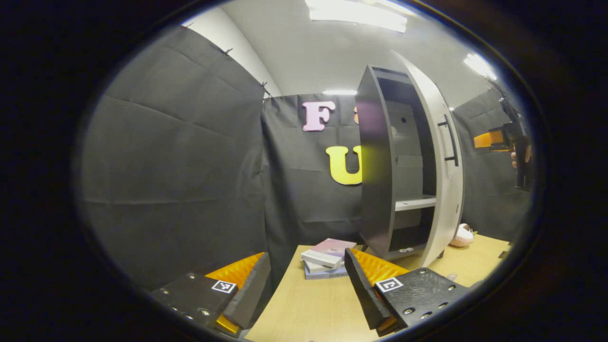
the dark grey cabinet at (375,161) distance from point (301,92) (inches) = 133.7
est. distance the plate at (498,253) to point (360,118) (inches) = not in this picture
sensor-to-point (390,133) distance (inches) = 17.3
